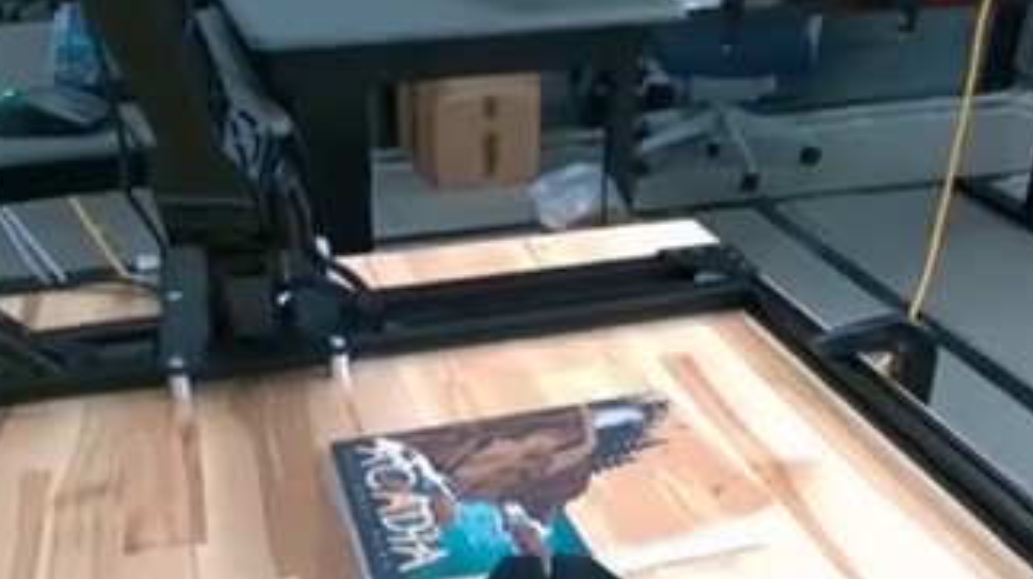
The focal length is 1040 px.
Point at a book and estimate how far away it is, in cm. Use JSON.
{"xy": [599, 481], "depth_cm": 58.1}
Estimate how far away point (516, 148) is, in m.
3.27
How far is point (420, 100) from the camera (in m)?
3.23
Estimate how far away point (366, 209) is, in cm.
107.9
